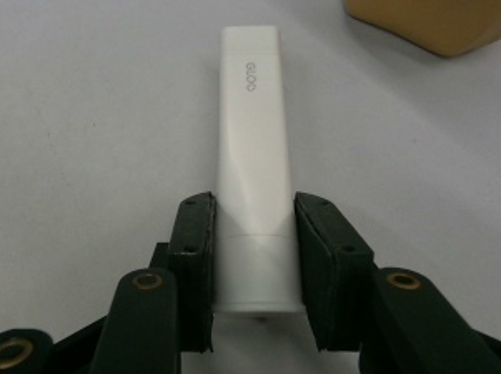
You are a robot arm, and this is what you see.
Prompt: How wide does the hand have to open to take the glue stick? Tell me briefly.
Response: It's about 0.7 inches across.

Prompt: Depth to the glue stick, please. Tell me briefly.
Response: Maybe 3.4 inches.

